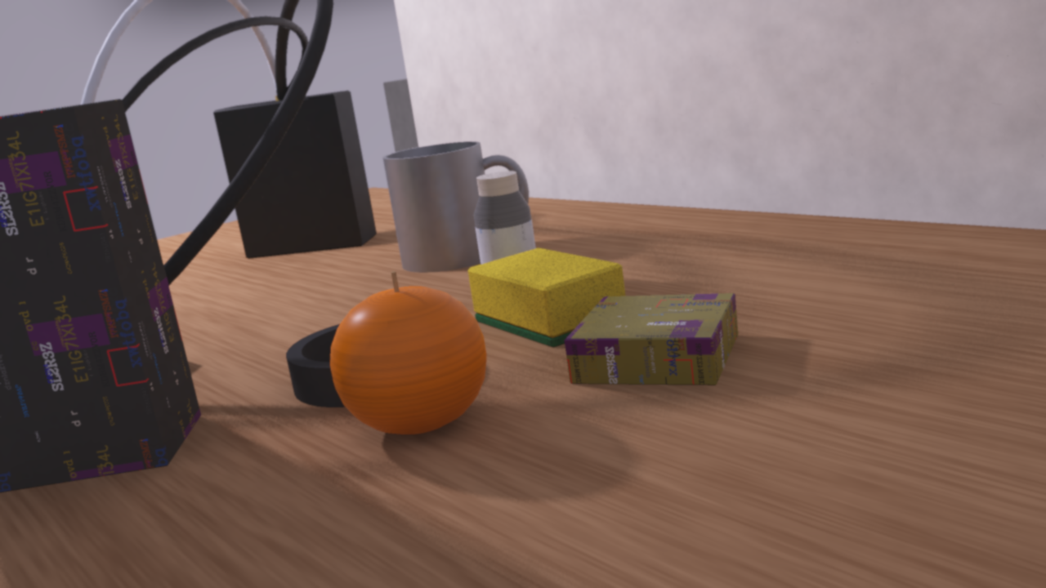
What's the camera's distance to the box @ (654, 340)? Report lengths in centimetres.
Approximately 48.0 centimetres.

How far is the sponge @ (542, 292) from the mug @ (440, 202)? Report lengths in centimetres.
Approximately 25.2 centimetres.

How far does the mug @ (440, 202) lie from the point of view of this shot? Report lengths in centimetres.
Approximately 78.5 centimetres.

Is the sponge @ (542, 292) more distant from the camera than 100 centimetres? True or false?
False.

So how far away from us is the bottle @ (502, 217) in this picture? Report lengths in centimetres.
Approximately 67.5 centimetres.

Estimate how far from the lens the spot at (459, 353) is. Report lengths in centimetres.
Approximately 44.3 centimetres.

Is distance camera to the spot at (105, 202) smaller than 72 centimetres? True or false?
True.

